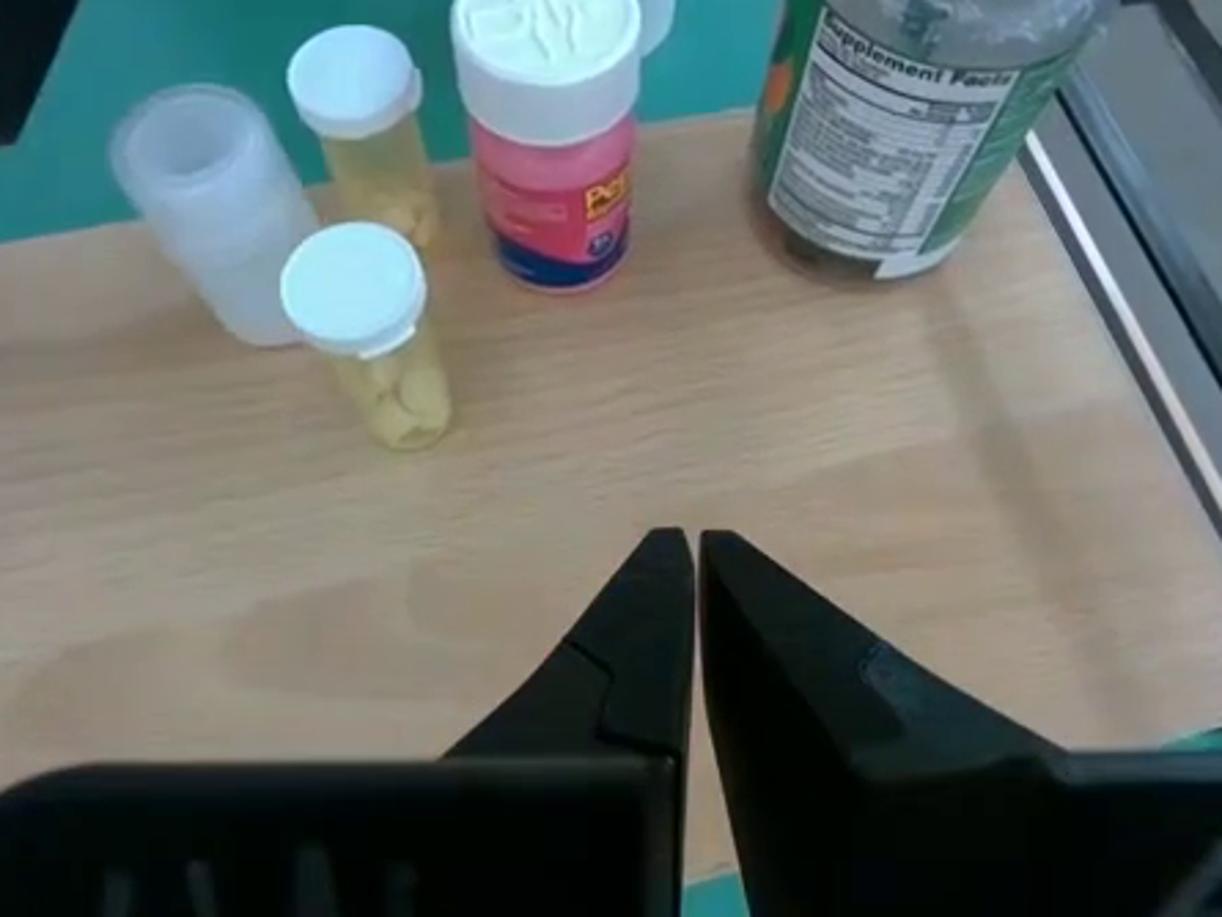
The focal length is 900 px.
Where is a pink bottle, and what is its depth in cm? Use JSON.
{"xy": [542, 17], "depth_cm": 17.6}
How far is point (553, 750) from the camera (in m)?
0.059
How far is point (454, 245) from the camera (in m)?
0.244
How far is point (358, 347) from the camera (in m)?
0.166
